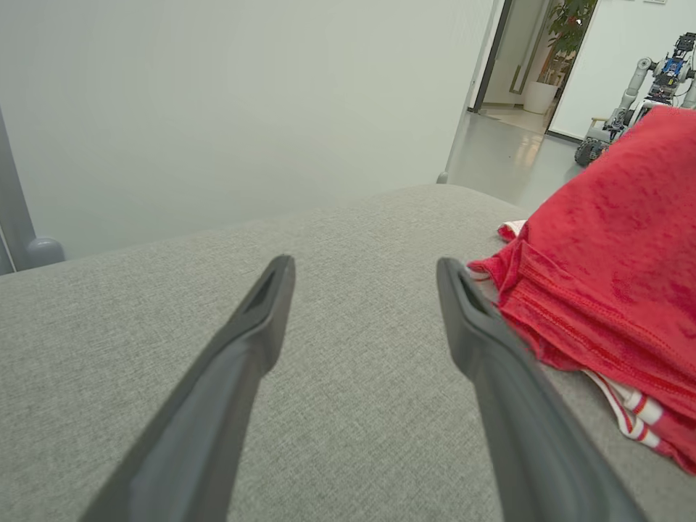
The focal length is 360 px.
Input: how about the garment, is it farther than 20 inches from the camera
(Use "None" if it's out of view.)
Output: nope
Input: What's the 3D distance the surface at (158, 28) to the surface at (177, 304)? A rough figure will do. Spell it out.
Output: seventeen inches
Input: Compared with the surface at (616, 449), is the surface at (665, 138) farther from the camera?
Output: yep
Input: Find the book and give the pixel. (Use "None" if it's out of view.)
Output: None
